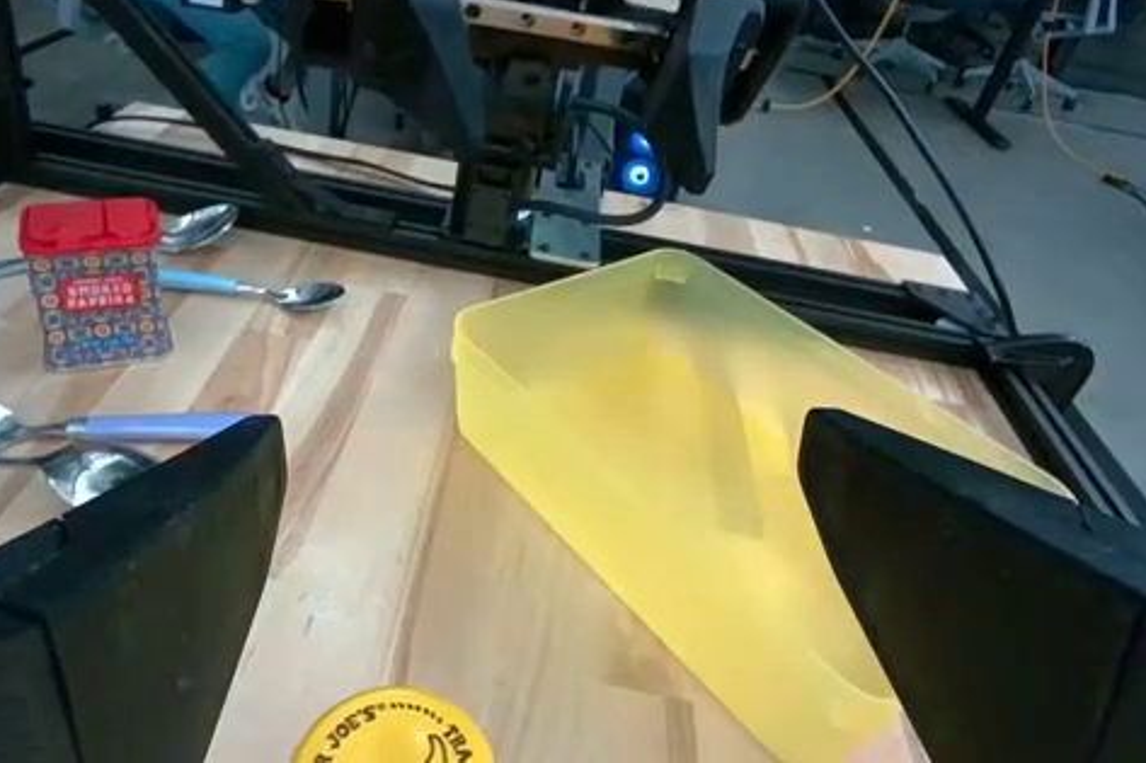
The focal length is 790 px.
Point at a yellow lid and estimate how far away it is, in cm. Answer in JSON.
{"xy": [391, 725], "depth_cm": 18.7}
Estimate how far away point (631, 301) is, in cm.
49.5
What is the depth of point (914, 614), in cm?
8.5
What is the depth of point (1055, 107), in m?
4.473
